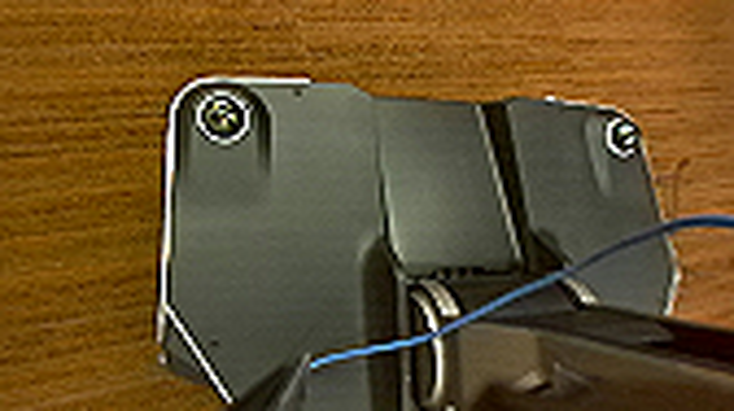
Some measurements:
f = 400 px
Say the depth of the spot at pixel [203, 308]. In millimeters, please. Leave out the unit.
379
How far apart, point to point, are the spot at pixel [155, 76] and the spot at pixel [294, 142], in millimeters? Leave out the unit.
408
How much distance separates the camera from the spot at pixel [478, 54], in millimeters? Leave out the unit.
863
How much depth separates the spot at pixel [583, 360] from the spot at pixel [194, 356], in millimeters? Leave out the unit.
146
Can you tell how far the spot at pixel [439, 111] is from the camera, in millimeters? Leave out the unit.
538
Tell me the distance from the viewpoint to the spot at pixel [294, 142]. In millimeters, please. Leave out the unit.
438
So how far away from us is the spot at pixel [155, 76] in this picture, in millimeters? Leave out the unit.
685
Kindly provide the distance between the spot at pixel [194, 356] and the spot at pixel [439, 111]. In millimeters, please. Leave out the unit.
409
